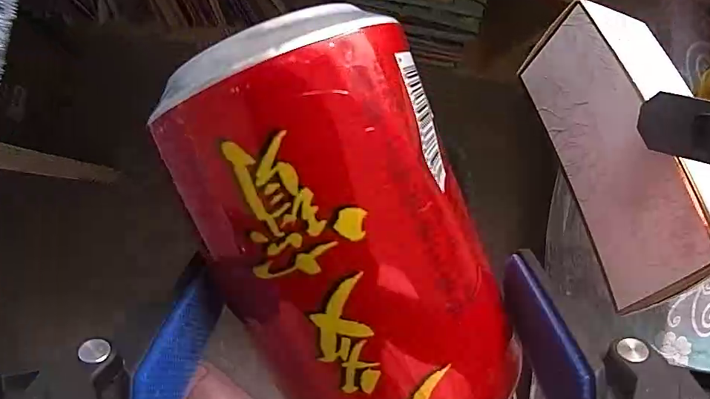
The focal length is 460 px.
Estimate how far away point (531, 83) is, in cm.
15.4
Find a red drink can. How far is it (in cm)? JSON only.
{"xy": [294, 138], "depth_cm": 7.5}
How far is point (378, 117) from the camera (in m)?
0.080
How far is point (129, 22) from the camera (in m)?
0.710
